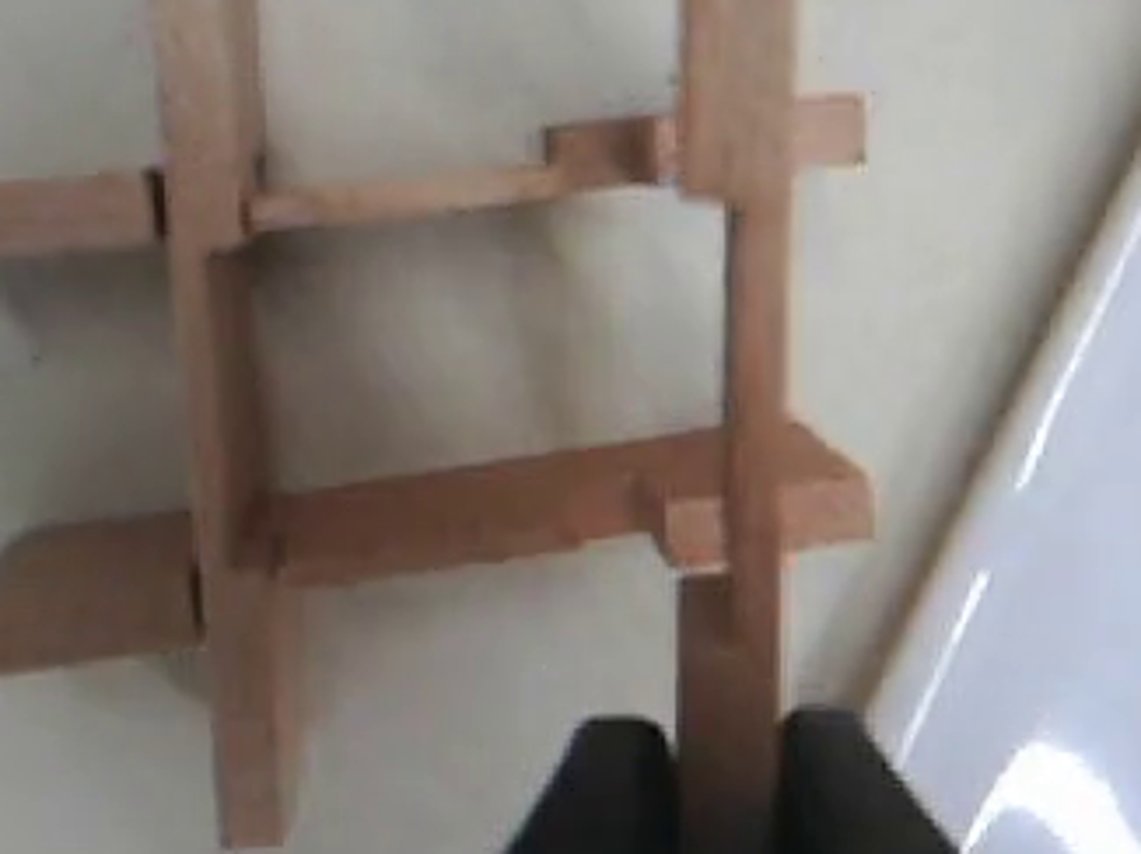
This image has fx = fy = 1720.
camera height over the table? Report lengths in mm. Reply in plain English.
It's 162 millimetres up.
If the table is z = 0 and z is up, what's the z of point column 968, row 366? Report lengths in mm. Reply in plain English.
Its height is 0 millimetres.
